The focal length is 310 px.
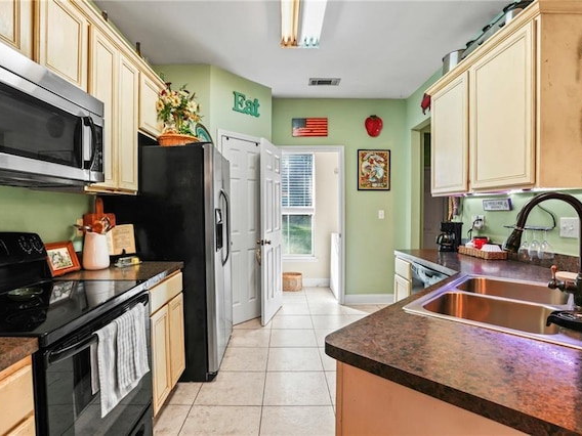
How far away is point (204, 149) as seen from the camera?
219cm

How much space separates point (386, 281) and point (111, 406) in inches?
144

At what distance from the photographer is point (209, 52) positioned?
2904 millimetres

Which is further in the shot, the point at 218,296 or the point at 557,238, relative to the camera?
the point at 218,296

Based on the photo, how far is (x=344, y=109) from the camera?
418 cm

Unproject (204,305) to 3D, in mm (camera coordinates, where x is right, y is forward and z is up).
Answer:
(-635, 2235, -641)

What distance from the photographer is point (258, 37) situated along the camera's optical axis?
2647mm

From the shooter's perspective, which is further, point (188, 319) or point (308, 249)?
point (308, 249)

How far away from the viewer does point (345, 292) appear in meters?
4.24

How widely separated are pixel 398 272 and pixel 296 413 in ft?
4.81

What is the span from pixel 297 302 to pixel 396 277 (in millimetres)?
1763

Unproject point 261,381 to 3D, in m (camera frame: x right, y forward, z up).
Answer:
(-0.22, 2.28, -1.21)

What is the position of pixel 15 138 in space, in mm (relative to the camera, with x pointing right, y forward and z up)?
(-999, 1095, 288)

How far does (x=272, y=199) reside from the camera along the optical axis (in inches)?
140

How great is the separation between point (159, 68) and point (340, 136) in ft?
7.64

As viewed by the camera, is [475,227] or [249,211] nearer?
[475,227]

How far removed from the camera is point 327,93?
3.99 metres

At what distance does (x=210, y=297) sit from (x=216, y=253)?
0.32 m

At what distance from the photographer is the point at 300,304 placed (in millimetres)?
4152

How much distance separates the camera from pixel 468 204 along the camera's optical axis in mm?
2827

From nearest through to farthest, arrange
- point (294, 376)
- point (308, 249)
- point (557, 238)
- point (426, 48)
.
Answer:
1. point (557, 238)
2. point (294, 376)
3. point (426, 48)
4. point (308, 249)

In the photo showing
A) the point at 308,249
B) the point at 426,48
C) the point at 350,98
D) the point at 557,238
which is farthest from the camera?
the point at 308,249

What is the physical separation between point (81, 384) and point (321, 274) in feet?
14.3
